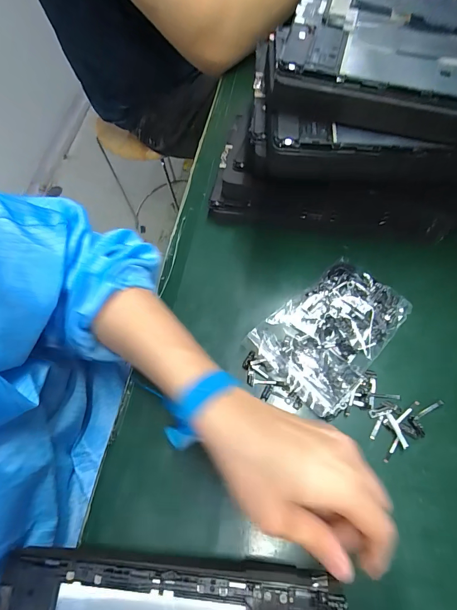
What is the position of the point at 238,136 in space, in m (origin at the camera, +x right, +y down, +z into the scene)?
(0.012, -0.201, 0.403)

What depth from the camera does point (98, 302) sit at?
0.898 feet

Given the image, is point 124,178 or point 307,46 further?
point 124,178

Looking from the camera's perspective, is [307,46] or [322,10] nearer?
[307,46]

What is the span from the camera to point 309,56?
244 mm

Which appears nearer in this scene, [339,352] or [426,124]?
[426,124]

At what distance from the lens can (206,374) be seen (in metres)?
0.237

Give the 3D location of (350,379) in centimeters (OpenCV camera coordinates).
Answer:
(11.2, 6.8, 30.7)

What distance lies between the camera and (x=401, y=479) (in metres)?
0.276

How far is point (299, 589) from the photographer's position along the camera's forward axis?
23.4cm

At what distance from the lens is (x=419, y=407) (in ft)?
0.977

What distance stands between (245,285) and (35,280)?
0.652 ft

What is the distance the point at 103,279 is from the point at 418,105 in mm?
266

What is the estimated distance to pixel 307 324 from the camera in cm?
33.0

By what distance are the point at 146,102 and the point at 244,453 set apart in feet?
2.334

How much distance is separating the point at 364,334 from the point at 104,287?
0.783 ft

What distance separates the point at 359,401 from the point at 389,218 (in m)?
0.185

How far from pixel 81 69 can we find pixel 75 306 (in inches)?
25.23

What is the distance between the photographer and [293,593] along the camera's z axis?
0.232m

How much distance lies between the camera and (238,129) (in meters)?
0.412

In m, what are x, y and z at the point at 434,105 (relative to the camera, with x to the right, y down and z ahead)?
(0.145, -0.140, 0.237)

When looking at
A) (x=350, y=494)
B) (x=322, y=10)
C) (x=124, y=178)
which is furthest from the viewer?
(x=124, y=178)

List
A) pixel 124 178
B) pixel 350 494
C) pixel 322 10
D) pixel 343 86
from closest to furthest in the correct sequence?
pixel 350 494
pixel 343 86
pixel 322 10
pixel 124 178
